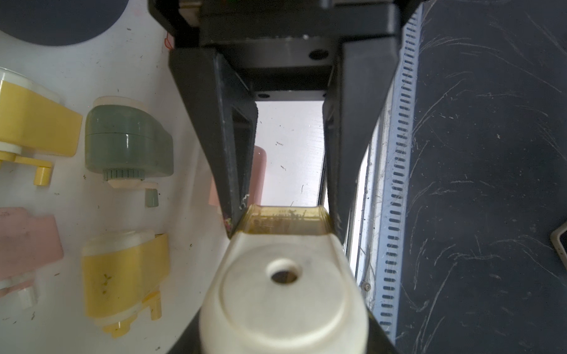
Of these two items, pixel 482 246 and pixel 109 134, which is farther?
pixel 482 246

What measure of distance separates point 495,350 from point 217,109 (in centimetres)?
48.4

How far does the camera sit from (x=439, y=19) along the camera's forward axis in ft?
1.16

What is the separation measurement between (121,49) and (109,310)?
290 millimetres

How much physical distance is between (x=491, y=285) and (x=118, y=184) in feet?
1.68

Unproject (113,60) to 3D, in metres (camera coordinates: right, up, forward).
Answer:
(-0.223, 0.143, 0.272)

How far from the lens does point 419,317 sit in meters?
0.29

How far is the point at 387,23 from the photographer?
0.07 m

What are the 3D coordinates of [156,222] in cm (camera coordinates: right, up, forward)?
(-15.9, -5.4, 26.2)

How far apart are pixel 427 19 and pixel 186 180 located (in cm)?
45.6

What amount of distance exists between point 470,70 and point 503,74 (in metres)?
0.07

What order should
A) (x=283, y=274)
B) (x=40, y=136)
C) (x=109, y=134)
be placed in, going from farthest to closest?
(x=40, y=136) > (x=109, y=134) > (x=283, y=274)

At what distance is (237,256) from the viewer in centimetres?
7.5

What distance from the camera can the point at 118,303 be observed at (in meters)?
0.18

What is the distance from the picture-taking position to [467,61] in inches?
13.83

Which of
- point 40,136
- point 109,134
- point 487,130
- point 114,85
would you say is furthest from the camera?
point 487,130

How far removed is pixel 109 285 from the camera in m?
0.18

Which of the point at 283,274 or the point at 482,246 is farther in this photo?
the point at 482,246

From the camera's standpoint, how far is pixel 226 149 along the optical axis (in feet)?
0.29

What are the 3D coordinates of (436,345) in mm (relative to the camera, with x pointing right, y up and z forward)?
(216, -223, 294)

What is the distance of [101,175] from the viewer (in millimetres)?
258

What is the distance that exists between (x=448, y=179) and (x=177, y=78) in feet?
1.27

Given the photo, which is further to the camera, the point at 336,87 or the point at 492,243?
the point at 492,243
